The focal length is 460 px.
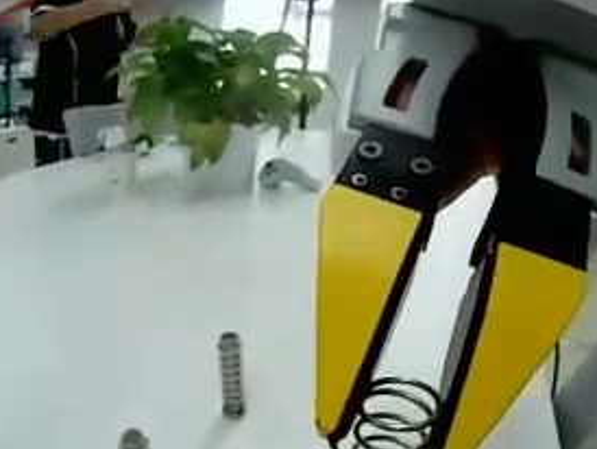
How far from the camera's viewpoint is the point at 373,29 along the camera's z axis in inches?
187.41

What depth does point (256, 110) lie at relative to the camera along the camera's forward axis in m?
0.811

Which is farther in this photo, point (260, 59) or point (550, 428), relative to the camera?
point (260, 59)

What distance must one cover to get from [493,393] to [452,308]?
37.6cm

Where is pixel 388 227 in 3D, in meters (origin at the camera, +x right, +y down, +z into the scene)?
(0.017, 0.001, 0.088)

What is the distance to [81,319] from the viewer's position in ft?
1.282

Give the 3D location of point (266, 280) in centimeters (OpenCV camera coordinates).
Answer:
(-3.4, 5.8, 48.2)

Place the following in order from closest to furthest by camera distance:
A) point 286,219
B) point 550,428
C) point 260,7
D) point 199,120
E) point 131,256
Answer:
1. point 550,428
2. point 131,256
3. point 286,219
4. point 199,120
5. point 260,7

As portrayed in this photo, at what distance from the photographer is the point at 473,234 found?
0.663 meters

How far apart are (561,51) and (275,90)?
2.393 ft

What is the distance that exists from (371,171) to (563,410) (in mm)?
301

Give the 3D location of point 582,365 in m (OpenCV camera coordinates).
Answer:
(0.208, 0.102, 0.281)

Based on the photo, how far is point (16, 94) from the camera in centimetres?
319.7

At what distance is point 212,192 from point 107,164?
373mm

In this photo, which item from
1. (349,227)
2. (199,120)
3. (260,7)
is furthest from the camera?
(260,7)

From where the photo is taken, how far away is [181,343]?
360 millimetres

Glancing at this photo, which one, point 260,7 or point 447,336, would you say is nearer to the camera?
point 447,336

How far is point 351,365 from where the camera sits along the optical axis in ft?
0.251

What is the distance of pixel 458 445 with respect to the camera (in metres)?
0.069

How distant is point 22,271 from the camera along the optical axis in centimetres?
48.8

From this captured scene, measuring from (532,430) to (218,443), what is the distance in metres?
0.204

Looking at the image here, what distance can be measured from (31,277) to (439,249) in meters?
0.516

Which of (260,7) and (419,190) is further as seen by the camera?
(260,7)
